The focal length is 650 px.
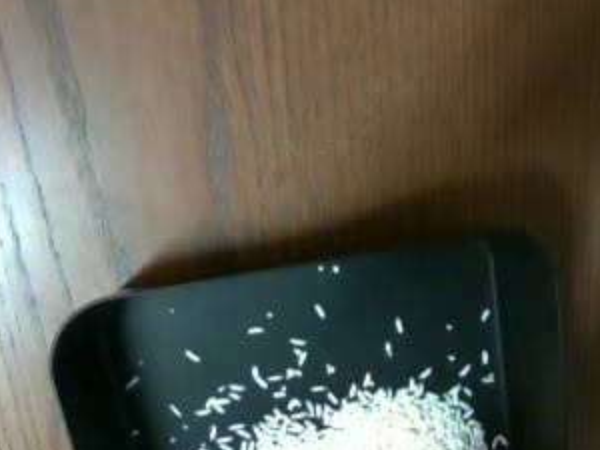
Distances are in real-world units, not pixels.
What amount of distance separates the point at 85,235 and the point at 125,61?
0.068 meters

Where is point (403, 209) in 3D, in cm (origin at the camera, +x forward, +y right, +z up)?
(27.1, 4.3, 0.6)

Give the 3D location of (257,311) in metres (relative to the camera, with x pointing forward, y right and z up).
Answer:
(0.270, -0.018, -0.036)

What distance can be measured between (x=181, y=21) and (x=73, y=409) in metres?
0.149

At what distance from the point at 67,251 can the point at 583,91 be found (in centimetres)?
22.1

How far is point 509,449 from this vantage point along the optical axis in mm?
293

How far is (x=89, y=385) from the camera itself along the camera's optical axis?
0.258 m

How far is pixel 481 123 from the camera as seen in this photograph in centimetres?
26.9

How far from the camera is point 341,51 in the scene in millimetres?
259

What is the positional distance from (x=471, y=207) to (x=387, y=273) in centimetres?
4.6

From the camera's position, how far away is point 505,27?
264 mm

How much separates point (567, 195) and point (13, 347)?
24.0 centimetres

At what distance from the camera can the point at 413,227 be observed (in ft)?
0.896

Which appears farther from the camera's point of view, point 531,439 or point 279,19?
point 531,439

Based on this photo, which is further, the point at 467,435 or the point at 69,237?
the point at 467,435

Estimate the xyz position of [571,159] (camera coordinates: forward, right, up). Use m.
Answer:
(0.276, 0.117, 0.028)

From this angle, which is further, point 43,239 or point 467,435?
point 467,435

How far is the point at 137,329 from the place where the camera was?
266 mm

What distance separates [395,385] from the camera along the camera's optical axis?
11.08 inches

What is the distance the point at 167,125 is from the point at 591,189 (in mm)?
181

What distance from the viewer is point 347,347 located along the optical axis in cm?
27.6
